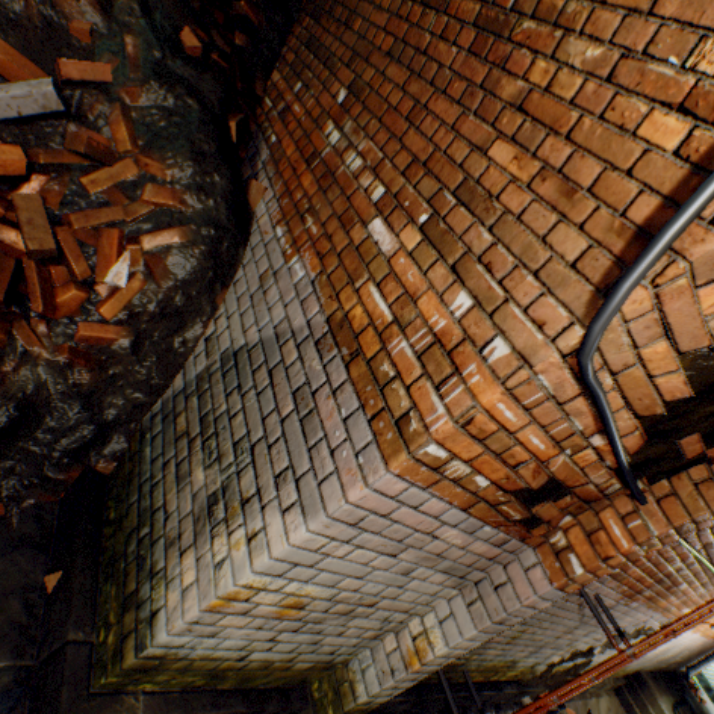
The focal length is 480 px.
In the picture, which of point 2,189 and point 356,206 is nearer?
point 356,206

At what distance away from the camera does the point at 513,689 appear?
4.69 meters

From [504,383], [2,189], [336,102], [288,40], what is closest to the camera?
[504,383]

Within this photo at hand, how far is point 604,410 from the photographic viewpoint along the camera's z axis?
57.9 inches

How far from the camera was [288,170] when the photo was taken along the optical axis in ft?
10.4

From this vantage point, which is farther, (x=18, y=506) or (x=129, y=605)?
(x=18, y=506)

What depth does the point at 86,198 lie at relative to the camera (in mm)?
2795

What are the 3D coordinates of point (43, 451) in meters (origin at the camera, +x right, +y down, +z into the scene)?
(-1.56, 0.48, 2.58)

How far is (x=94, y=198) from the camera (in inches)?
110

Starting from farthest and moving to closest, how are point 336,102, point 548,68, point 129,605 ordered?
point 336,102 → point 129,605 → point 548,68

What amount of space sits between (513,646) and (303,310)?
3408 millimetres

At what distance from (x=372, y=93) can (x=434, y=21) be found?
0.48 metres

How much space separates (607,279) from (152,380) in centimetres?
232

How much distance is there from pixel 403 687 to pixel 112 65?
3.79 meters

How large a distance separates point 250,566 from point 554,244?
1.52 metres

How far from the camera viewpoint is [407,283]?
74.9 inches

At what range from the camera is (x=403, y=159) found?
2291 millimetres

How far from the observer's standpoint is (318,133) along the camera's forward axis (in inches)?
122

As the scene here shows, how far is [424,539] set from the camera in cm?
197

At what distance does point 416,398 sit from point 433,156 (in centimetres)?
114

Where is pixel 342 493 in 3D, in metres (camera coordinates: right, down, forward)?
(-0.04, 0.47, 1.64)

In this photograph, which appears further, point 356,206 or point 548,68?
point 356,206

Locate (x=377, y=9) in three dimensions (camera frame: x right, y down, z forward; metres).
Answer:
(0.14, -2.11, 3.06)
